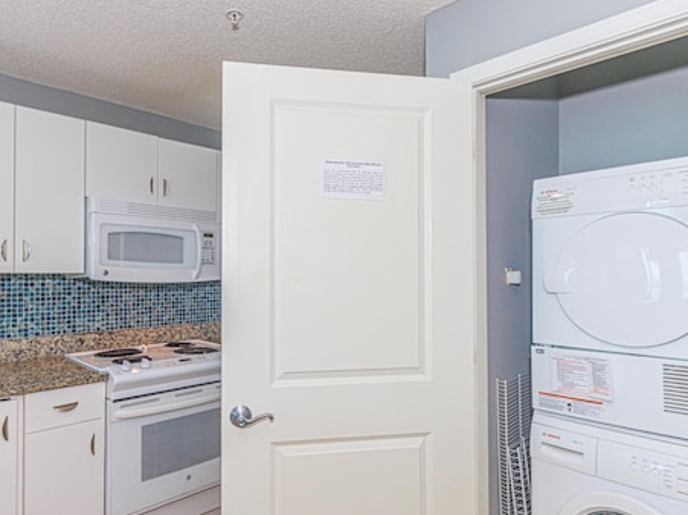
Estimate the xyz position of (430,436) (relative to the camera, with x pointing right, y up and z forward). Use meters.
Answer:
(0.27, -0.58, 1.60)

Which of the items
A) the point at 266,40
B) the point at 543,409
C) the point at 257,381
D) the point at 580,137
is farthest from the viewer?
the point at 580,137

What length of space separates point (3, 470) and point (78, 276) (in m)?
1.08

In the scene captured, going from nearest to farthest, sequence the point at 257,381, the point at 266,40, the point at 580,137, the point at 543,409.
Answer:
the point at 257,381 < the point at 543,409 < the point at 266,40 < the point at 580,137

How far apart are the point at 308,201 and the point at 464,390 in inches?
31.2

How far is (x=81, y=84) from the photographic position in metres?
2.49

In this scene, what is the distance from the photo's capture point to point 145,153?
259cm

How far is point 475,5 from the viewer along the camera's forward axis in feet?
5.80

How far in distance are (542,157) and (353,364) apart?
1.44 meters

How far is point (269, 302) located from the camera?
147cm

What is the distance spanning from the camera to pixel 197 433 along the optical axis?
244cm

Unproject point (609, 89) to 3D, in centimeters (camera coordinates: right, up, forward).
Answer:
(118, 75, 238)

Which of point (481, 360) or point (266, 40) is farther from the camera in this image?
point (266, 40)

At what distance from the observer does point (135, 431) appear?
2.15 metres

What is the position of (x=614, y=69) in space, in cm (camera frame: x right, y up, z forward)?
(114, 80, 227)

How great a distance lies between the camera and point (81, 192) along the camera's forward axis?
2.32 meters

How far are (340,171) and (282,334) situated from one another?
53 cm

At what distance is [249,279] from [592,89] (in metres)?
1.90

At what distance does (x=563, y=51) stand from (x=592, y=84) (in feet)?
3.27

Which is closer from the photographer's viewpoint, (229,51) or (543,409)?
(543,409)

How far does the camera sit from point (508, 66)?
1649 millimetres

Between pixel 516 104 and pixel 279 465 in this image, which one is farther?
pixel 516 104

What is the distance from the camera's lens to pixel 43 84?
2.46 metres
